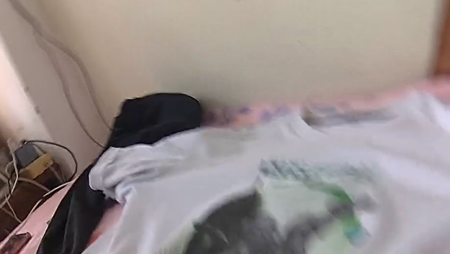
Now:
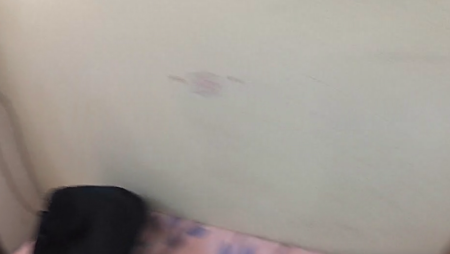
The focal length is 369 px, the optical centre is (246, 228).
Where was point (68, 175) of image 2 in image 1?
hidden
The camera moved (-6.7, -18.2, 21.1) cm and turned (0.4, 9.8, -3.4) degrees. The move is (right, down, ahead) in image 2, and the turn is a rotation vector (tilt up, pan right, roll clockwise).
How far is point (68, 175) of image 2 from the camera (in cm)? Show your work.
Match in image 1: hidden, so can't triangulate
Estimated depth ≈ 59.5 cm
